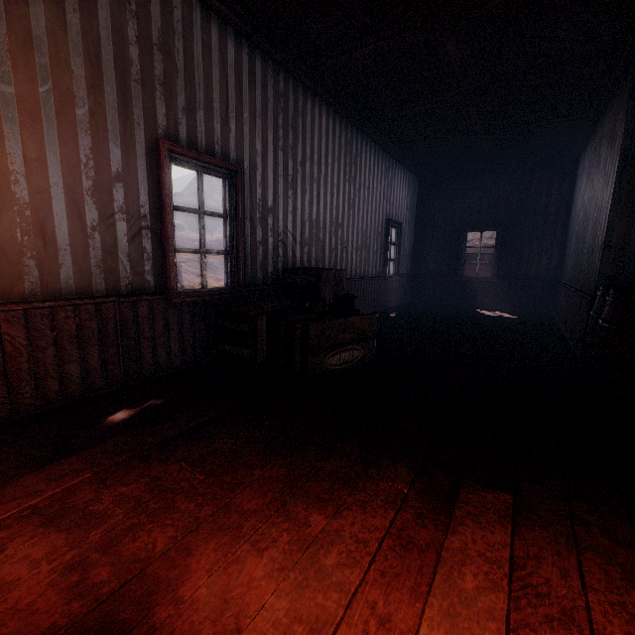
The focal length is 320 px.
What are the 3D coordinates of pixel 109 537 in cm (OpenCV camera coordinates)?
(-91, 96, 139)

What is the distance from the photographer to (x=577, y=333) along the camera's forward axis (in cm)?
454

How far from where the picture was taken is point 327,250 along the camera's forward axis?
5816 millimetres

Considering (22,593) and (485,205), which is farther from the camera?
(485,205)

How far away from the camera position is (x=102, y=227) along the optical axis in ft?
8.89

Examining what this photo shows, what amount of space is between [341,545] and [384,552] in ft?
0.60

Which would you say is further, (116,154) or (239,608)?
(116,154)

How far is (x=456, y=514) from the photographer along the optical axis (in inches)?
60.6

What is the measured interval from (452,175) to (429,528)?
986 cm

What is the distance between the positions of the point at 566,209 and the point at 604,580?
9184mm

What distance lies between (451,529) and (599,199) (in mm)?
5341

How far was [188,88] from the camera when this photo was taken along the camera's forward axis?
321cm

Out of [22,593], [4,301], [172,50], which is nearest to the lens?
[22,593]

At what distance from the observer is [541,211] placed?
8211 mm

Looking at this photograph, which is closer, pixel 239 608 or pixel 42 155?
pixel 239 608

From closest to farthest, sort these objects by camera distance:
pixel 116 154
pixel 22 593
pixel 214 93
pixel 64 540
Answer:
pixel 22 593 → pixel 64 540 → pixel 116 154 → pixel 214 93

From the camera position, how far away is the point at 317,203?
535 centimetres

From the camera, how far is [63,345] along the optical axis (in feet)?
8.35

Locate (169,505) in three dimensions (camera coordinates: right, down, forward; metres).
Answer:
(-0.74, 0.94, 1.58)

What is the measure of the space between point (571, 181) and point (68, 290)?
404 inches

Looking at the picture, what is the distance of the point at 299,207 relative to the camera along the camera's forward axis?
4953mm

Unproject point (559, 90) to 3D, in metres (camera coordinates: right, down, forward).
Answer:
(3.82, -3.58, 5.02)

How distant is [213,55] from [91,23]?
4.07ft
